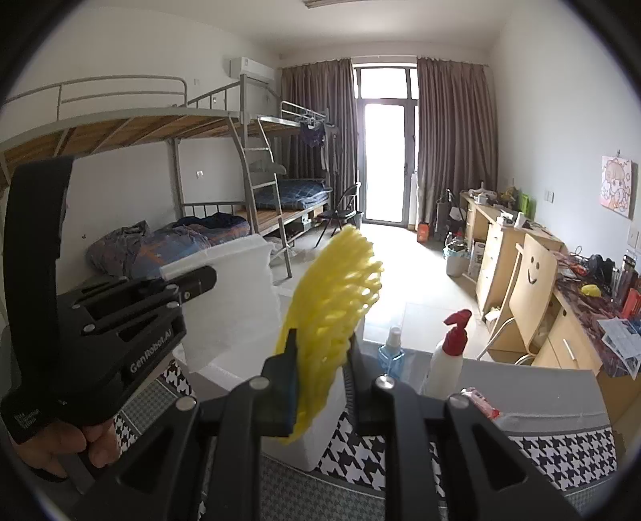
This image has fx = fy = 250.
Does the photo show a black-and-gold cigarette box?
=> no
Point to a blue bottle.
=> x=390, y=352
Locate the red-capped spray bottle with one point.
=> x=450, y=356
